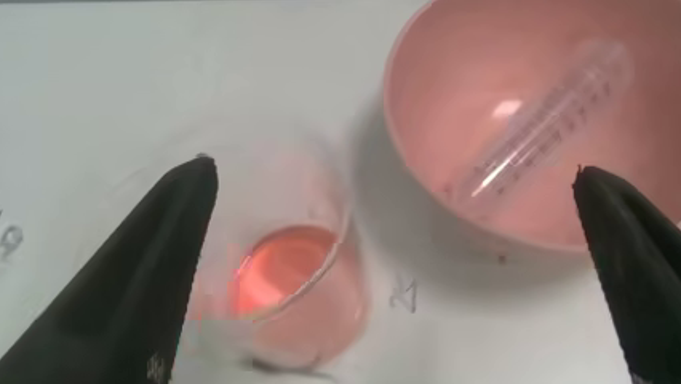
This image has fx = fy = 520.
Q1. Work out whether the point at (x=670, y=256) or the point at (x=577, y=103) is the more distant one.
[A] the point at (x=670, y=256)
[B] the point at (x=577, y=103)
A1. B

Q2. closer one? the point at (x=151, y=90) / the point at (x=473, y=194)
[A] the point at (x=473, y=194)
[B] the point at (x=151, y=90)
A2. A

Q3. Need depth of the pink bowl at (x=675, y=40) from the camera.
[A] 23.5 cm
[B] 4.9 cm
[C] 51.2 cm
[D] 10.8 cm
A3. A

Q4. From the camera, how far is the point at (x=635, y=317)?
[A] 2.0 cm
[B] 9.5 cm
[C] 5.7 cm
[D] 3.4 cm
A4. B

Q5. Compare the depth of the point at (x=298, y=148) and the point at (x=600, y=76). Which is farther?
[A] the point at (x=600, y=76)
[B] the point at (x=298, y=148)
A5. B

